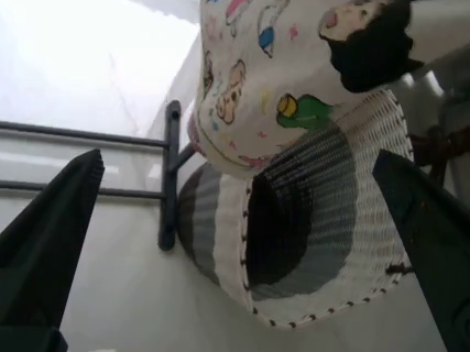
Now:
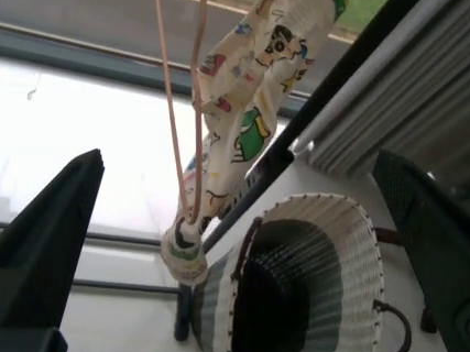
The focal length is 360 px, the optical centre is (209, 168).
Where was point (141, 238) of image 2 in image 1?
[116, 135]
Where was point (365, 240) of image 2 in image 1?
[392, 131]
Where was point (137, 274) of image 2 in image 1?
[110, 177]
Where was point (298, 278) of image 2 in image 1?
[299, 179]
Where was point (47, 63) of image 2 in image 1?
out of view
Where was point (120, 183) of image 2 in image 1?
[84, 68]
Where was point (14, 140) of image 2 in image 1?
out of view
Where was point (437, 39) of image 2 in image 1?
out of view
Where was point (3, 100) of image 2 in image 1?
out of view
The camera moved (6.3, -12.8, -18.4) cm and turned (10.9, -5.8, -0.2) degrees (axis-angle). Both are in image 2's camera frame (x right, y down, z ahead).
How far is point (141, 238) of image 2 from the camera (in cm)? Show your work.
Match in image 1: (116, 135)
Lens distortion: small
With the camera's turn undone = (116, 135) rotated by (-10.9, 5.8, 0.2) degrees = (154, 203)
Parallax in y = 203 - 238 = -35 px
Pixels from centre = 203 - 168 = 35 px
Depth = (focal length * move down - pixels from centre * move ahead) / parallax = (360 * (-12.8) - 35 * (-18.4)) / (-35) = (-4608 - (-644)) / (-35) = -3964 / (-35) = 113.3 cm
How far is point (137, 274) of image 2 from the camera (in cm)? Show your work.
Match in image 1: (110, 177)
Lens distortion: small
With the camera's turn undone = (110, 177) rotated by (-10.9, 5.8, 0.2) degrees = (146, 245)
Parallax in y = 245 - 274 = -29 px
Pixels from centre = 245 - 168 = 77 px
Depth = (focal length * move down - pixels from centre * move ahead) / parallax = (360 * (-12.8) - 77 * (-18.4)) / (-29) = (-4608 - (-1416.8)) / (-29) = -3191.2 / (-29) = 110.0 cm
